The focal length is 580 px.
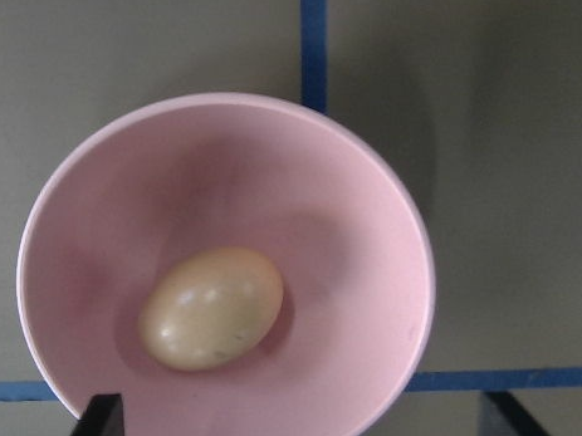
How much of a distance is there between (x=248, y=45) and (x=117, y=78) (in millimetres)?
51

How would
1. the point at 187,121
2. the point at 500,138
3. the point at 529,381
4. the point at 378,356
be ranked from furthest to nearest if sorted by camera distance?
the point at 529,381, the point at 500,138, the point at 378,356, the point at 187,121

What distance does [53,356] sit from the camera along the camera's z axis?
7.70 inches

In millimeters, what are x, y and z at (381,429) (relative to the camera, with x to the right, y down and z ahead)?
(41, 97, 275)

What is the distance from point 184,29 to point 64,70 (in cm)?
4.8

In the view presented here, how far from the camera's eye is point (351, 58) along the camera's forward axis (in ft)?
0.726

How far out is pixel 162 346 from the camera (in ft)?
0.731

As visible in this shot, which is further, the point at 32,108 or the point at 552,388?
the point at 552,388

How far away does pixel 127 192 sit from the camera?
0.207m

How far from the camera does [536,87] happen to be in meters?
0.231

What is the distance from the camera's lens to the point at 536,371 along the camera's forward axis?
0.270 metres

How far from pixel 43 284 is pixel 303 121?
0.338 feet

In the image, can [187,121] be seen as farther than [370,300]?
No

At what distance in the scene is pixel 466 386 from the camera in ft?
0.887

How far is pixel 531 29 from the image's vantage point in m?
0.224

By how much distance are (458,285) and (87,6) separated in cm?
18.7

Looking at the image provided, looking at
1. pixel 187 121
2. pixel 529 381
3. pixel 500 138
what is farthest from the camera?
pixel 529 381

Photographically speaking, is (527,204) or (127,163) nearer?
(127,163)

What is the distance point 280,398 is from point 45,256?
102 mm

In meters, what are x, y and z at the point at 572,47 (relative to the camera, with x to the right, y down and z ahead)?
(0.108, -0.066, 0.227)

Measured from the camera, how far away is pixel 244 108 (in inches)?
6.76

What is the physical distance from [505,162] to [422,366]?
0.316 feet

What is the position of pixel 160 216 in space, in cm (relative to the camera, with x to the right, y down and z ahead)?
(-5.1, 0.0, 22.3)
